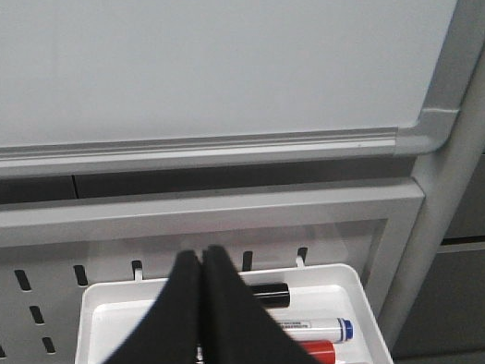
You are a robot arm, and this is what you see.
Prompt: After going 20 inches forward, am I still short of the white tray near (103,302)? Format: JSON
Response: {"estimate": false}

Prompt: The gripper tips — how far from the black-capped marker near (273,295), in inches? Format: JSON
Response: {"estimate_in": 9.8}

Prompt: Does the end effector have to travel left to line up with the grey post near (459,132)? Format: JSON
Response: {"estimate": false}

